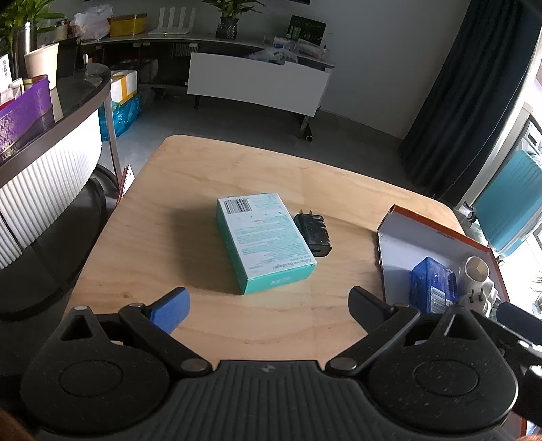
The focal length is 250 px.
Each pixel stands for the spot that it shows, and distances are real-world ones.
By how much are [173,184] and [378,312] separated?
0.271 m

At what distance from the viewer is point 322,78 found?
2.961 ft

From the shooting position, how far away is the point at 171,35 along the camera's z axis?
877 millimetres

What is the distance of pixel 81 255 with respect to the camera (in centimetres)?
55.5

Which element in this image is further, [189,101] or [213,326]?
[189,101]

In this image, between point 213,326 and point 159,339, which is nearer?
point 159,339

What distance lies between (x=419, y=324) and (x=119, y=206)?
0.293 m

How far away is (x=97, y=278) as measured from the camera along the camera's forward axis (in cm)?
19.3

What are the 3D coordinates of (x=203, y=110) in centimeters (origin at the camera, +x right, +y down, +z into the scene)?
(-35.9, -66.5, 122.2)

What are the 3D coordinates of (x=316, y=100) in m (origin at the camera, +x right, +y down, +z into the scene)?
(0.201, -0.583, 0.988)

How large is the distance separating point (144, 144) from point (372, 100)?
1319 millimetres

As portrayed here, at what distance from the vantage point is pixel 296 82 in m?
0.925

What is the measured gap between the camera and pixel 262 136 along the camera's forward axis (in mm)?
1177

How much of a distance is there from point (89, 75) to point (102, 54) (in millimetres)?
833

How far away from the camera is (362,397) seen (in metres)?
0.044

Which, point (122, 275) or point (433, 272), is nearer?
point (122, 275)

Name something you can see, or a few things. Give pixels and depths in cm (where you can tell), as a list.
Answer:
- orange-rimmed white box [440,233]: 30.0 cm
- teal bandage box [264,242]: 22.9 cm
- round wooden table [210,176]: 32.0 cm
- teal suitcase [508,210]
- black plug adapter [312,234]: 26.7 cm
- curved dark counter [51,136]

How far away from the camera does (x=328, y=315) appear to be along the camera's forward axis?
0.228m
